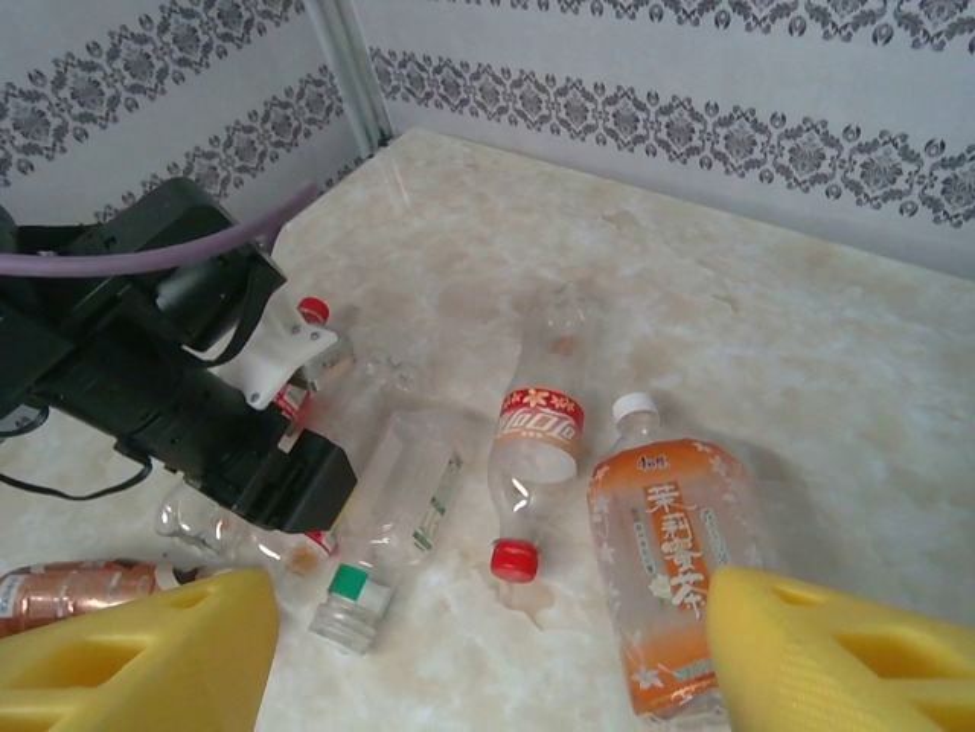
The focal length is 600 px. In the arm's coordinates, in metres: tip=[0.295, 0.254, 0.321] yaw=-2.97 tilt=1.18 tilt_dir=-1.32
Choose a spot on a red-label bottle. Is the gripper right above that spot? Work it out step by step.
Red-label bottle: pixel (532, 443)
Where the gripper would land: below the image
Error right in the image ≈ -0.017 m
Error up in the image ≈ 0.201 m
Image right, in the arm's axes = (cos(yaw), sin(yaw)) = (cos(-2.97), sin(-2.97)) = (-0.985, -0.171)
Image up, in the arm's axes = (-sin(yaw), cos(yaw)) = (0.171, -0.985)
Move = error right · image right + error up · image up = -0.017 · (-0.985, -0.171) + 0.201 · (0.171, -0.985) = (0.051, -0.195) m
New position = tip + move = (0.295, 0.254) + (0.051, -0.195) = (0.346, 0.059) m
Length of the move = √(0.051² + (-0.195)²) = 0.202 m
Lined up (within 0.02 m)? 0.202 ≥ 0.02, so no
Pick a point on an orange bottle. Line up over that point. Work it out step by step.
Orange bottle: pixel (666, 571)
Where the gripper would land: below the image
Error right in the image ≈ 0.052 m
Error up in the image ≈ 0.095 m
Image right, in the arm's axes = (cos(yaw), sin(yaw)) = (cos(-2.97), sin(-2.97)) = (-0.985, -0.171)
Image up, in the arm's axes = (-sin(yaw), cos(yaw)) = (0.171, -0.985)
Move = error right · image right + error up · image up = 0.052 · (-0.985, -0.171) + 0.095 · (0.171, -0.985) = (-0.035, -0.102) m
New position = tip + move = (0.295, 0.254) + (-0.035, -0.102) = (0.260, 0.152) m
Length of the move = √((-0.035)² + (-0.102)²) = 0.108 m
Lined up to begin with (within 0.02 m)? 0.108 ≥ 0.02, so no
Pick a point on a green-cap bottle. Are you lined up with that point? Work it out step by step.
Green-cap bottle: pixel (399, 519)
Where the gripper would land: below the image
Error right in the image ≈ -0.111 m
Error up in the image ≈ 0.158 m
Image right, in the arm's axes = (cos(yaw), sin(yaw)) = (cos(-2.97), sin(-2.97)) = (-0.985, -0.171)
Image up, in the arm's axes = (-sin(yaw), cos(yaw)) = (0.171, -0.985)
Move = error right · image right + error up · image up = -0.111 · (-0.985, -0.171) + 0.158 · (0.171, -0.985) = (0.136, -0.137) m
New position = tip + move = (0.295, 0.254) + (0.136, -0.137) = (0.431, 0.117) m
Length of the move = √(0.136² + (-0.137)²) = 0.193 m
Lined up (within 0.02 m)? 0.193 ≥ 0.02, so no
